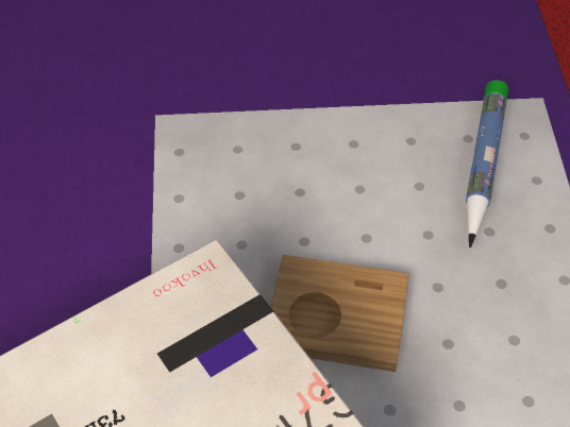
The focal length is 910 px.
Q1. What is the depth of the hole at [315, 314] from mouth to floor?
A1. 7mm

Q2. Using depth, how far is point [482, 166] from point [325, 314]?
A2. 131mm

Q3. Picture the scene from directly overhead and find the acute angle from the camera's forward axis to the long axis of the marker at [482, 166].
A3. 15°

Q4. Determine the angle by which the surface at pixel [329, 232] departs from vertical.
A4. 90°

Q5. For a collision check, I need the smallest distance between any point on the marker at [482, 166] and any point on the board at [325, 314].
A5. 40mm

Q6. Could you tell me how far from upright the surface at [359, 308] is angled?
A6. 90°

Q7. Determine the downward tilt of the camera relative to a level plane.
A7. 53°

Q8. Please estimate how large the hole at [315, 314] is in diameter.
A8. 27mm

